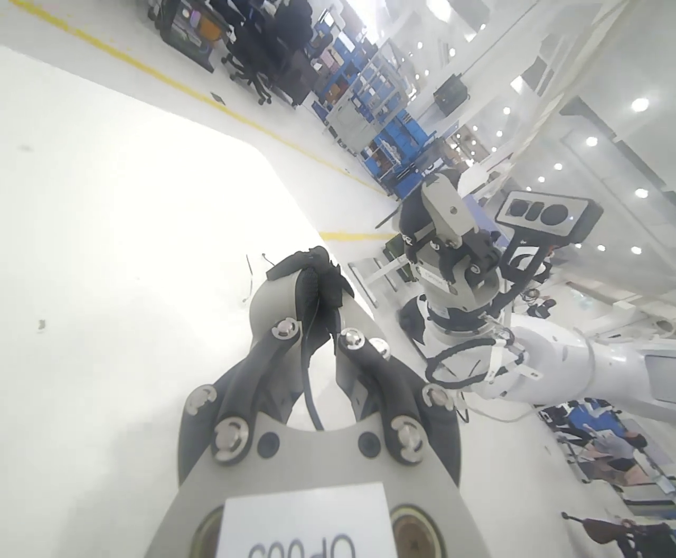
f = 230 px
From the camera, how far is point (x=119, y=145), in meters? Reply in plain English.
The distance between the lens and point (x=119, y=145) is 0.334 m.
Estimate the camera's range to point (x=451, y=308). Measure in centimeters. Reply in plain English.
The depth of point (x=451, y=308) is 22.5 cm.
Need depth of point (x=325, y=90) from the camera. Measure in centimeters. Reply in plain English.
Measured from the camera, point (x=325, y=90) is 485.4 cm away.
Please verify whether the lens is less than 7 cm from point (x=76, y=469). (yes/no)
no
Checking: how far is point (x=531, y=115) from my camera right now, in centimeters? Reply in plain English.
Looking through the camera, point (x=531, y=115) is about 473.4 cm away.
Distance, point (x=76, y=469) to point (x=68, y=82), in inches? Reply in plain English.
The segment joining point (x=76, y=469) and point (x=68, y=82) has a length of 18.8 in.
